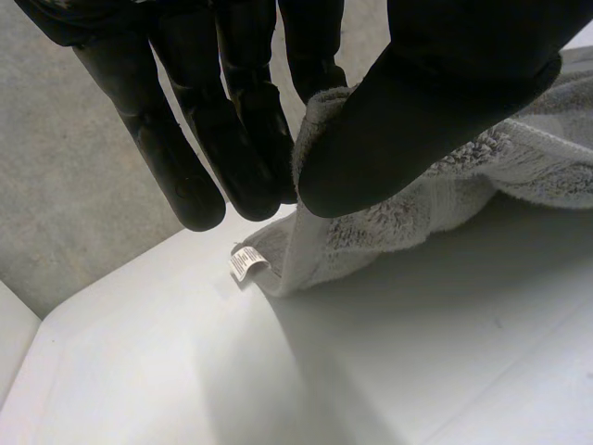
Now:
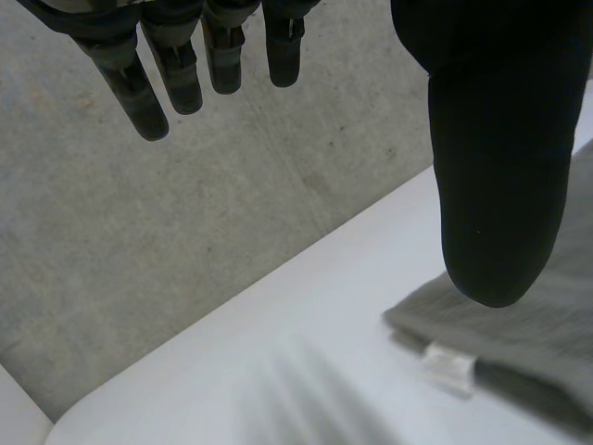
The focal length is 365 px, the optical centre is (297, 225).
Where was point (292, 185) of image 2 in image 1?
[287, 92]
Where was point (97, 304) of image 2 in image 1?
[80, 205]
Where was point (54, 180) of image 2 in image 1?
[22, 60]
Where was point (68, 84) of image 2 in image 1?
out of view
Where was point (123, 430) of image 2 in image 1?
[120, 322]
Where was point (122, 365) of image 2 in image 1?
[109, 268]
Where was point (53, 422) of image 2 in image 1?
[41, 318]
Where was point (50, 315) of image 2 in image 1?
[29, 213]
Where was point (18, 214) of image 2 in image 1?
out of view
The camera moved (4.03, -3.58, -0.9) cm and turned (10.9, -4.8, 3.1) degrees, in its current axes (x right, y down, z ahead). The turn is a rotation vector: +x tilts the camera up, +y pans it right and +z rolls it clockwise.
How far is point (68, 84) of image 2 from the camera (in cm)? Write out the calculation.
In image 1: out of view, so can't triangulate
Depth by eye ≈ 57.1 cm
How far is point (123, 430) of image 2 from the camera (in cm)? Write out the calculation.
In image 1: (120, 322)
Lens distortion: small
Corrected for the turn = (120, 322) rotated by (-10.9, 4.8, -3.1) degrees = (153, 405)
Shift in x = 153 − 123 = 30 px
Pixels from centre = 153 − 297 = -144 px
Depth = (focal length × move right − pixels from centre × move ahead) / shift = (365 × 4.03 − (-144) × (-0.9)) / 30 = (1470.95 − 129.6) / 30 = 1341.35 / 30 = 44.7 cm
